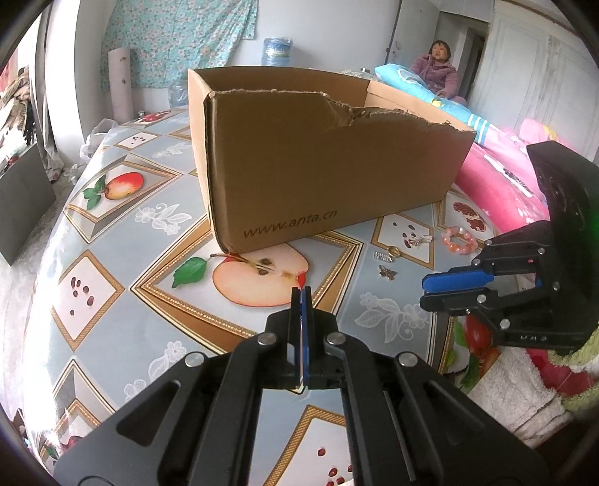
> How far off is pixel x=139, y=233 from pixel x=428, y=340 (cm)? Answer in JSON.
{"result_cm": 24.3}
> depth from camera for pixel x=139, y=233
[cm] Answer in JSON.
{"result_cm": 16.1}
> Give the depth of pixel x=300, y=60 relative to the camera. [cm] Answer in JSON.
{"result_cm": 171.0}
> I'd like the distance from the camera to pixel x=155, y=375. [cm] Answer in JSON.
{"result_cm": 9.4}
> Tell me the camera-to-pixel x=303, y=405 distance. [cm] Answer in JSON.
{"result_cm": 10.0}
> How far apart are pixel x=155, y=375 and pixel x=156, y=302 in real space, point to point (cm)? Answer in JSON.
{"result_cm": 4.9}
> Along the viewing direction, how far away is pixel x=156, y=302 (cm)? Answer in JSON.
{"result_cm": 12.6}
